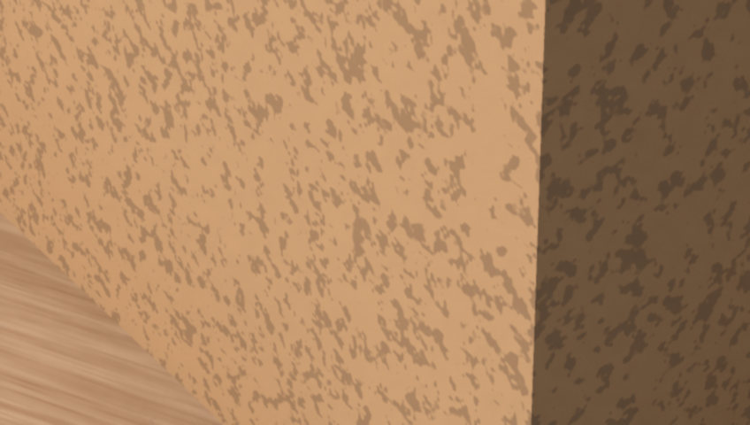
depth to the spot at pixel [219, 57] ... 417 millimetres
the spot at pixel [579, 59] depth value ... 331 millimetres
more remote of the spot at pixel [112, 235] and the spot at pixel [639, 344] ... the spot at pixel [112, 235]
